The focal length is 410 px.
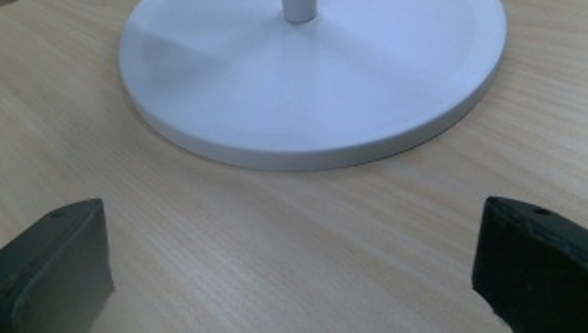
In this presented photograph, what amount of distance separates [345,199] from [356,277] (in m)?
0.033

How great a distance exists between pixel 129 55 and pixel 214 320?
0.155 metres

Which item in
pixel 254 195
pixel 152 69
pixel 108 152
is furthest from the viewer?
pixel 152 69

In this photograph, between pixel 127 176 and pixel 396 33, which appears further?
pixel 396 33

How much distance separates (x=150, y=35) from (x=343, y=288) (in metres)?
0.178

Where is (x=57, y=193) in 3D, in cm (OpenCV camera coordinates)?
(-10.8, 1.2, 17.7)

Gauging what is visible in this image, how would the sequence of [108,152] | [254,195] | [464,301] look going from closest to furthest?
[464,301], [254,195], [108,152]

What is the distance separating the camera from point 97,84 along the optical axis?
0.225m

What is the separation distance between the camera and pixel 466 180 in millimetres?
170

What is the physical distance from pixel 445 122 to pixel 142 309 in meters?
0.144

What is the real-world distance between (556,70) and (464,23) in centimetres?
4.8

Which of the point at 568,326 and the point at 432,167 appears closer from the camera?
the point at 568,326

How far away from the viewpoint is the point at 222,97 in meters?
0.195

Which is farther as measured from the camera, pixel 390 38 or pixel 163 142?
pixel 390 38

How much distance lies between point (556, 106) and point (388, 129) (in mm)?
79

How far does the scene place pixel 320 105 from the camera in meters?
0.188

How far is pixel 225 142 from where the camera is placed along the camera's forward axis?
0.176 metres

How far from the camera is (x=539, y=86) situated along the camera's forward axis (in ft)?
0.663

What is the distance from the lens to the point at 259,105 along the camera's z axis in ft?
0.625

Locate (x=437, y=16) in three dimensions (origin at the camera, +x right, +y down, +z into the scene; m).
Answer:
(0.073, -0.077, 0.224)

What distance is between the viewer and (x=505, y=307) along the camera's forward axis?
3.50 inches

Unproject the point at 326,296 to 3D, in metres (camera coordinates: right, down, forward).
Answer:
(0.011, 0.045, 0.142)

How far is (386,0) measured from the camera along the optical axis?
23.7 cm
